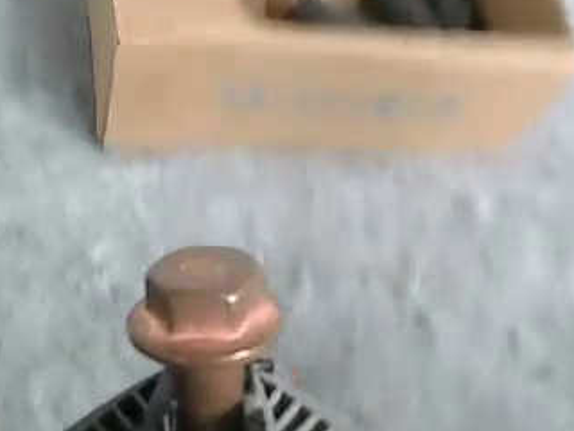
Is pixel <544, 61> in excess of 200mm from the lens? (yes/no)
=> Yes.
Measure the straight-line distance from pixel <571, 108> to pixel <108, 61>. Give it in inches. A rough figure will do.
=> Approximately 7in.
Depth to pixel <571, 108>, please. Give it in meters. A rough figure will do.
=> Approximately 0.33m.
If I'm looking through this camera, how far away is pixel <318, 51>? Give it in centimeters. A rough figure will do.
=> Approximately 24cm.
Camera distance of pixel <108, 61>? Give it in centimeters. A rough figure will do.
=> Approximately 24cm.
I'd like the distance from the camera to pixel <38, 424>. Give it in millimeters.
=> Approximately 210mm.
